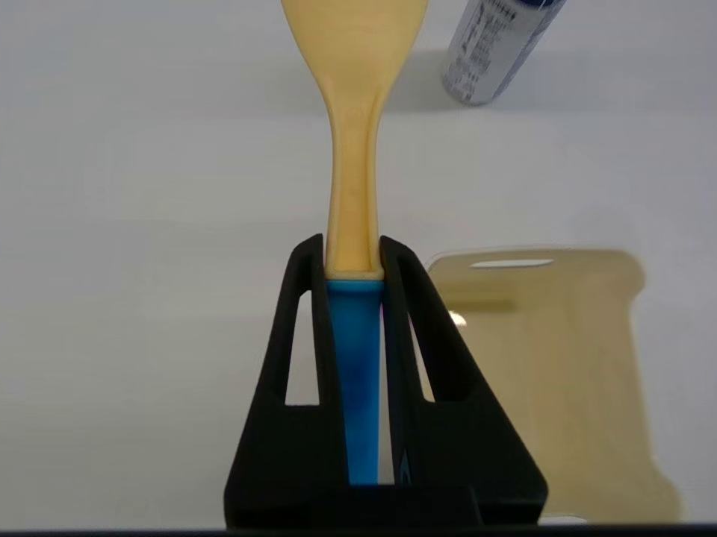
How far into the scene is the spot at pixel (267, 238), counting from the camera in m? Leave out the unit. Answer: 0.333
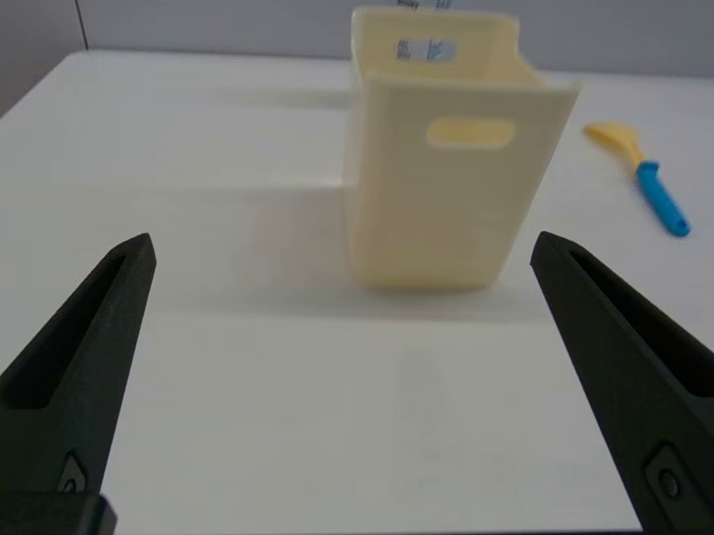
How far into the scene is the spot at pixel (476, 122), counting from the camera in m? Leave out the unit. Answer: 0.240
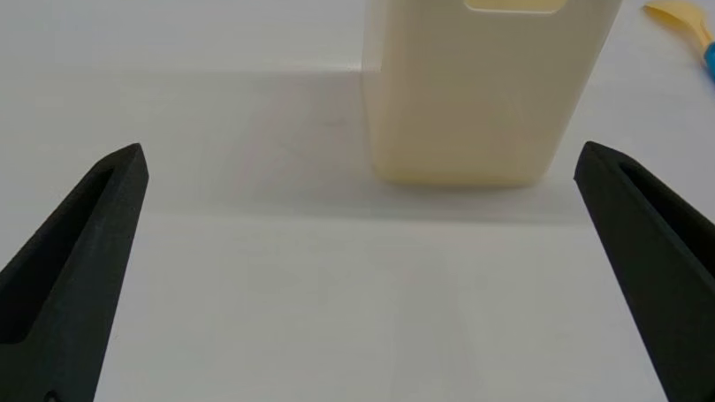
How far into the scene is the spot at pixel (50, 136), counting from the camera in m? Leave out the unit. Answer: 0.295
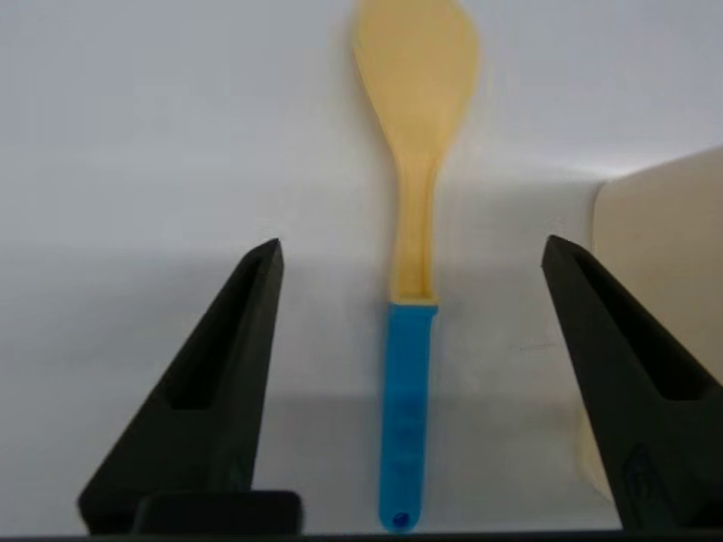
How far into the scene is the spot at pixel (40, 162), counting from the camera in m? Leave out the unit. Answer: 0.145
